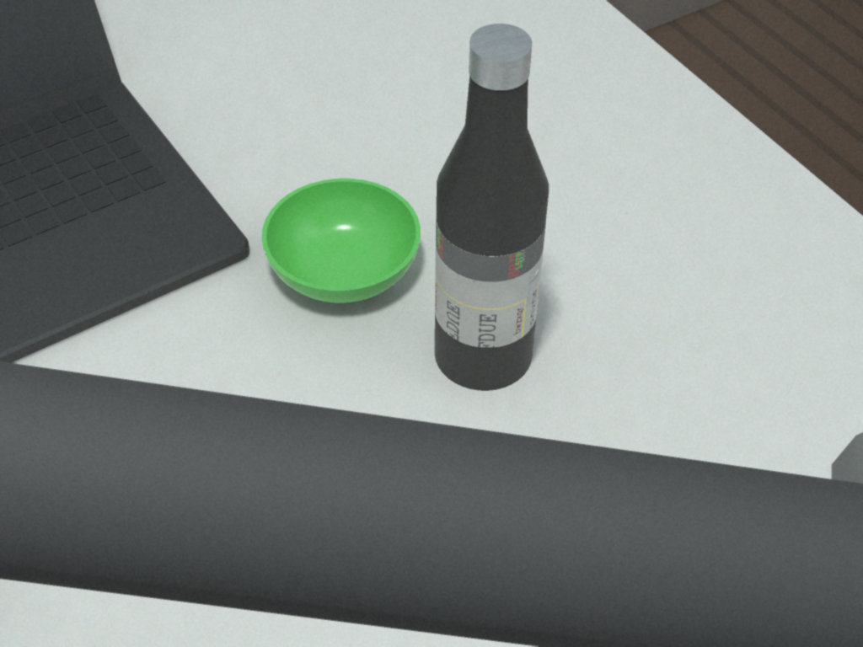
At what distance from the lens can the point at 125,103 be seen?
3.070 ft

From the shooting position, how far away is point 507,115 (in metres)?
0.642

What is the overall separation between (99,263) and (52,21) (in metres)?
0.198

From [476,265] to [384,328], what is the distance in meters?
0.128

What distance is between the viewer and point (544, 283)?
83.9cm

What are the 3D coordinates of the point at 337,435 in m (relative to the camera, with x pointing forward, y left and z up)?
(0.336, 0.024, -0.029)

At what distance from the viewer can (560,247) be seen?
860 mm

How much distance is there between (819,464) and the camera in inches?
29.42

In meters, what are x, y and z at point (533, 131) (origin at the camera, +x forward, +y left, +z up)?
(0.936, -0.073, 0.137)

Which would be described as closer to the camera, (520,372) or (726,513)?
(726,513)

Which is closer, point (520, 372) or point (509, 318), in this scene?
point (509, 318)

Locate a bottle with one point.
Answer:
(490, 222)

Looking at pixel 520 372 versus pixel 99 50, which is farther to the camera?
pixel 99 50

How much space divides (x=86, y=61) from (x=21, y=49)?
0.047 m

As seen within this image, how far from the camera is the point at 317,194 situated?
854 millimetres

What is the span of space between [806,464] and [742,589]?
43.3cm

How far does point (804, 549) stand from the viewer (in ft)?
1.112

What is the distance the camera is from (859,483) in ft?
1.187
